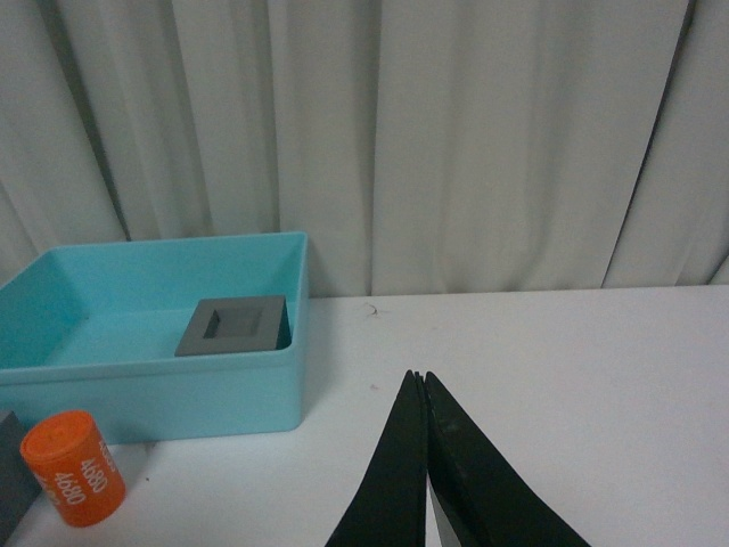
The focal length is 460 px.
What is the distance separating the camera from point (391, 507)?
0.06 metres

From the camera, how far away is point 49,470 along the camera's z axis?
30.9 cm

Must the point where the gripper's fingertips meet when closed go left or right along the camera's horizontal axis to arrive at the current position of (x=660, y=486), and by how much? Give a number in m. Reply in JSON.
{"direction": "right", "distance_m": 0.232}

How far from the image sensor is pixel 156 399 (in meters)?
0.38

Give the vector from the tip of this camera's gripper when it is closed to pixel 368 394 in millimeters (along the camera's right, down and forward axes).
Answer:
(-5, 95, 359)

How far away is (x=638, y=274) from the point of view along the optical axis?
606mm

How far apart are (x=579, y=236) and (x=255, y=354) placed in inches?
16.91

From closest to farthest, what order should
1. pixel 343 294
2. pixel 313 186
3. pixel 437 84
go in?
pixel 437 84
pixel 313 186
pixel 343 294

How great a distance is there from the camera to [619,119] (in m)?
0.48

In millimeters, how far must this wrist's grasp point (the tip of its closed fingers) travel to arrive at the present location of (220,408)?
335

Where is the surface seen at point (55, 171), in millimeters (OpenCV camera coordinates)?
(-353, -122, 510)

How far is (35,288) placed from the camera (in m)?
0.51

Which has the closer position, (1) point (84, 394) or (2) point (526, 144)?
(1) point (84, 394)

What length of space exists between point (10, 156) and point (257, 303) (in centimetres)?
32.9

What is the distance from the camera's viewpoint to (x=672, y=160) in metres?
0.51

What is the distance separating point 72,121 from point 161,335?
257 mm

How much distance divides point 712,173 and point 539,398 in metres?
0.33

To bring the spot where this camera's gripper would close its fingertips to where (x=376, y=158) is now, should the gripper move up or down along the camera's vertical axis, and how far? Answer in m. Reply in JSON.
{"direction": "up", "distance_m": 0.155}

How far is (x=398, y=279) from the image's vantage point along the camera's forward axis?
60.4 centimetres

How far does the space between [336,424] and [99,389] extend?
0.673 feet

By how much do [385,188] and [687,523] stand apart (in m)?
0.41

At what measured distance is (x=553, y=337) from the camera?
0.53 metres

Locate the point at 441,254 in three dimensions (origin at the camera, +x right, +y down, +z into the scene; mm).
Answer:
(98, -31, 584)

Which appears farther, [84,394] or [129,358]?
[129,358]

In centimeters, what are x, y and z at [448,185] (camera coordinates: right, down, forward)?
(9.7, -11.0, 52.9)

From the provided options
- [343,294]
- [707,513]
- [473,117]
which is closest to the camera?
[707,513]

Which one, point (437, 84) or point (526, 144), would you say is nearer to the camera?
point (437, 84)
